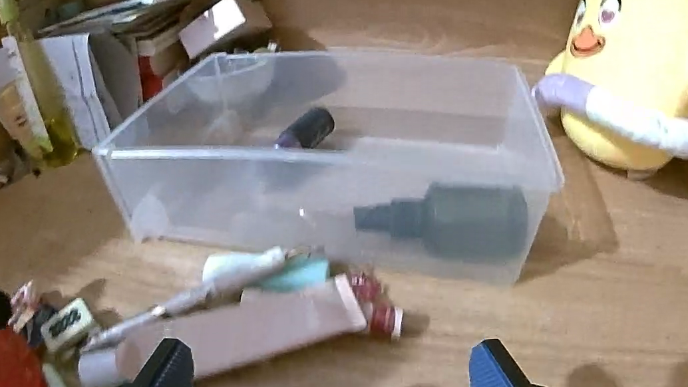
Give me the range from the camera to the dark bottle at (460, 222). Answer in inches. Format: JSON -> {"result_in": 7.7}
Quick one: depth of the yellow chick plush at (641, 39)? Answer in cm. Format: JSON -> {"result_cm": 19.9}
